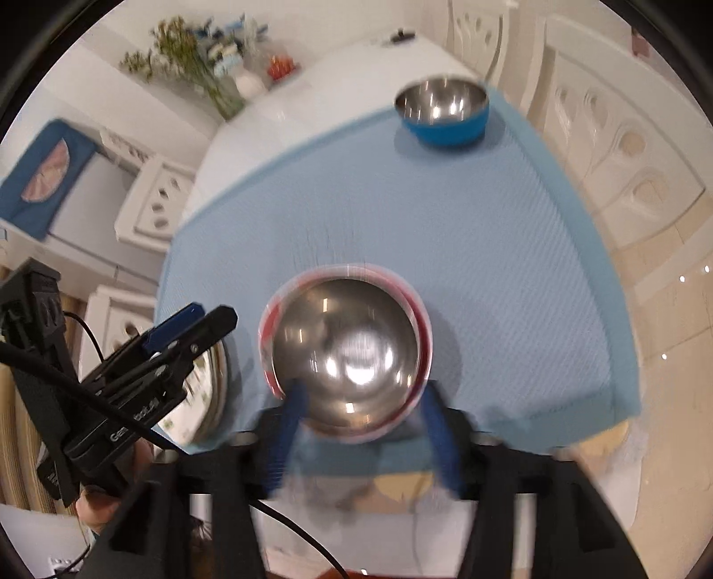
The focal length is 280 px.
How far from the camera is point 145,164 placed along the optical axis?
0.566 metres

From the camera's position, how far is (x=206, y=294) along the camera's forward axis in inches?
16.06

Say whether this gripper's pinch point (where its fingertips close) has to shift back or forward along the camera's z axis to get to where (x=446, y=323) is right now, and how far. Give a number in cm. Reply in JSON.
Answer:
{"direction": "forward", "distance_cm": 10.8}

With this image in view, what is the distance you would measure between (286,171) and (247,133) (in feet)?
1.160

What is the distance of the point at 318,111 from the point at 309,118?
25 mm

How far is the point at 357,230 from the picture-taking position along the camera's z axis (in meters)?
0.308

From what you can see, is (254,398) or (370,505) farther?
(254,398)

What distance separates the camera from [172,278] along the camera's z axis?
0.490 metres

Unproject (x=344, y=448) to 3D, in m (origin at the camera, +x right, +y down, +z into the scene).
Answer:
(-0.014, 0.132, 0.247)

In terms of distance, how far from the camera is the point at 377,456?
0.759 ft

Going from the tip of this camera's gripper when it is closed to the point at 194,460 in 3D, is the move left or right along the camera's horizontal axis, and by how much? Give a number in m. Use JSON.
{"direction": "left", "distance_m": 0.051}

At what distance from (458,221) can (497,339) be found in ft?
0.413

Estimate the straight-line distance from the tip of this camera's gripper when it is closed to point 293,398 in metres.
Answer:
0.039

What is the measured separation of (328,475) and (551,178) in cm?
39.6

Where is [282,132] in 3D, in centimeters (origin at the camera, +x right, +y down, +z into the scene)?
(-16.6, -39.7, 48.4)

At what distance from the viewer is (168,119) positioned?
560 mm

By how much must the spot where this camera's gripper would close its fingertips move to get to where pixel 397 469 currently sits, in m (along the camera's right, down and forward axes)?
(0.034, 0.105, 0.092)

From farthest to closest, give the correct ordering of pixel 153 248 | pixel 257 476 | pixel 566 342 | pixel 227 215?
pixel 153 248 → pixel 227 215 → pixel 566 342 → pixel 257 476

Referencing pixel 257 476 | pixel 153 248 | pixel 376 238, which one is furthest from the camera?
pixel 153 248

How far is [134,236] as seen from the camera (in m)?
0.528

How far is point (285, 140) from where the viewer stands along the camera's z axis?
46.4 cm

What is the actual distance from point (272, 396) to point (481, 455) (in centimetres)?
27.3

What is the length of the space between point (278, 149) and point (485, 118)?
1.317 ft

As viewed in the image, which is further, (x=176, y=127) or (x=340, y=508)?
(x=176, y=127)

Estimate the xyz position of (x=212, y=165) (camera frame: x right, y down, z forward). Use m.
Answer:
(-0.416, -0.427, 0.612)

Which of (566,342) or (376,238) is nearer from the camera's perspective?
(566,342)

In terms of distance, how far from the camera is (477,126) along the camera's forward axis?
23.5 centimetres
